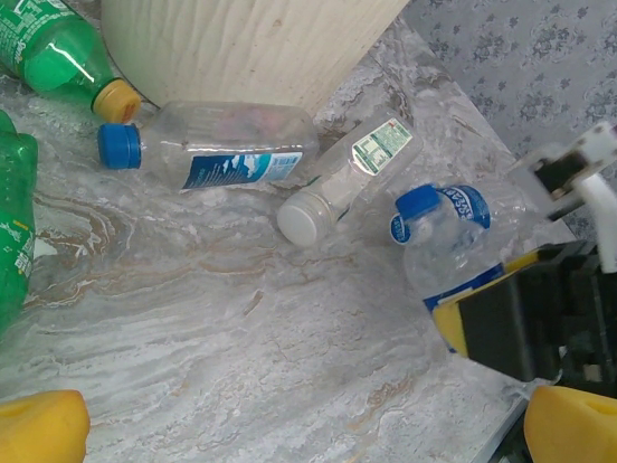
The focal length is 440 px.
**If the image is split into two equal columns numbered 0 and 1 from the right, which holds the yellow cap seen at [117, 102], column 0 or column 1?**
column 1

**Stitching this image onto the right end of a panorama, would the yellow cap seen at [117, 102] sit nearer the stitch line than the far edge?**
yes

